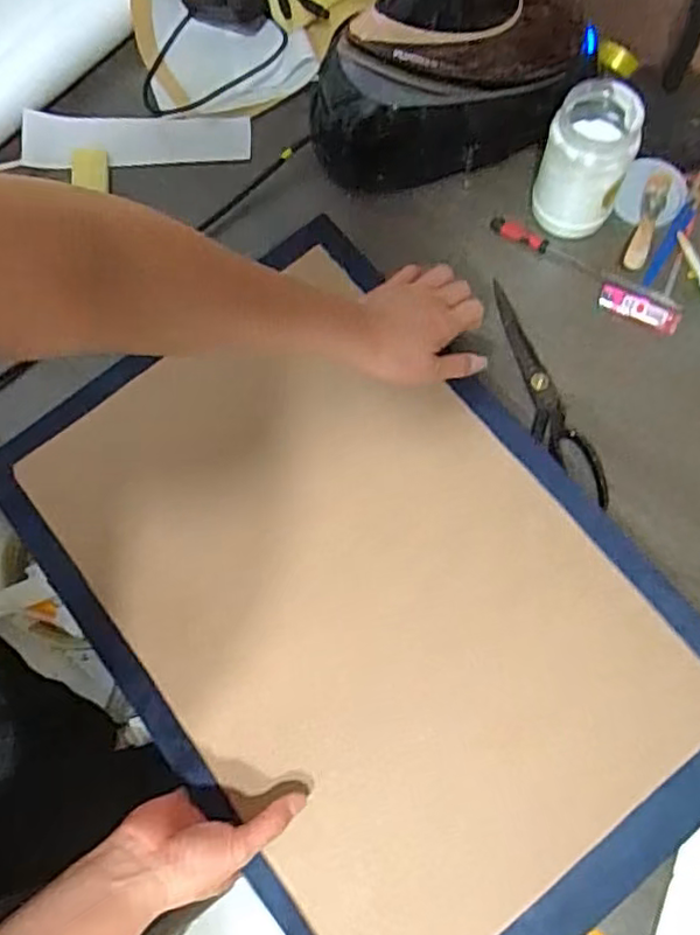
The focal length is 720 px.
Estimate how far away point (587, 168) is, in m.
0.62
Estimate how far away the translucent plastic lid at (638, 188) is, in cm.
71.1
